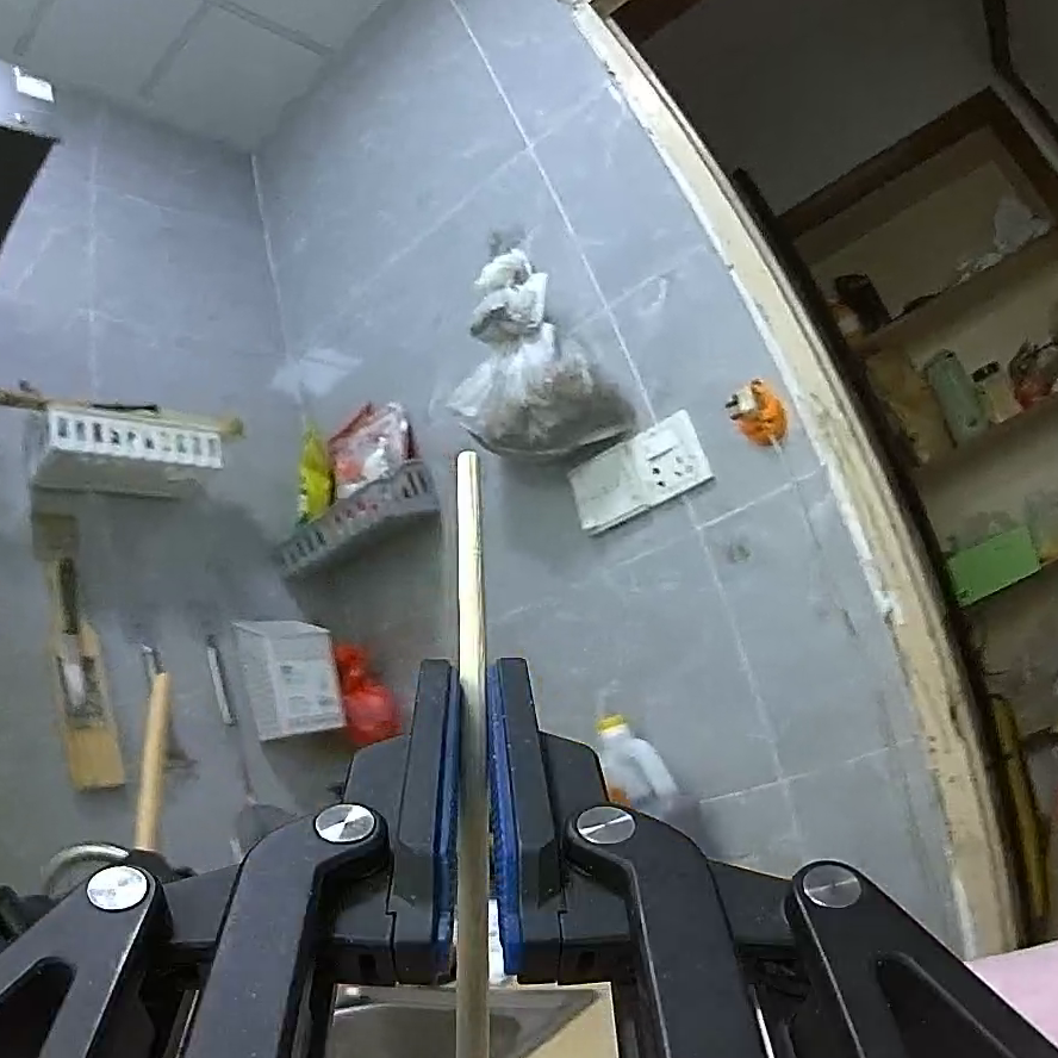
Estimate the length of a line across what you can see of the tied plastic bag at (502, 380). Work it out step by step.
Physical span ≈ 16.8 cm
Edge pixels: (453, 413), (570, 337)
Span in the image = √((570 - 453)² + (413 - 337)²) = 140 px
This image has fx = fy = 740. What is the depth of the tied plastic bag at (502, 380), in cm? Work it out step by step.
Depth = focal length × physical span / span in the image = 740 × 16.8 / 140 = 88.8 cm
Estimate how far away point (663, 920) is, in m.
0.061
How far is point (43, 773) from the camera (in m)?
0.694
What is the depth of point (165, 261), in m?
1.178
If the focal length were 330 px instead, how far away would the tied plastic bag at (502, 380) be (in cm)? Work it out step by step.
Depth = focal length × physical span / span in the image = 330 × 16.8 / 140 = 39.6 cm
